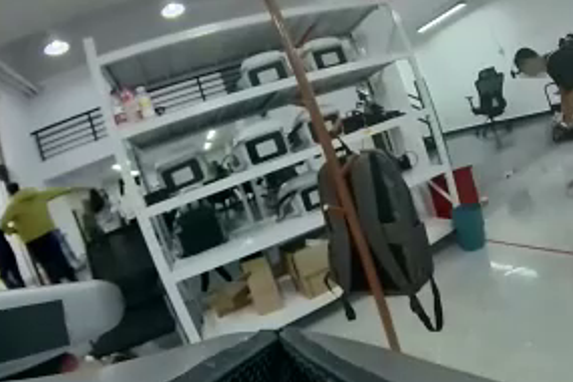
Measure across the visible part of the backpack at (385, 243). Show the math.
Real size: about 28.6 cm
Edges: (331, 254), (427, 236)
Apparent size = sqrt((427 - 331)^2 + (254 - 236)^2) = 98 px
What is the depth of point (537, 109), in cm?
392.3
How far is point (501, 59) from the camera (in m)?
4.162
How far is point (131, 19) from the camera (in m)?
3.745
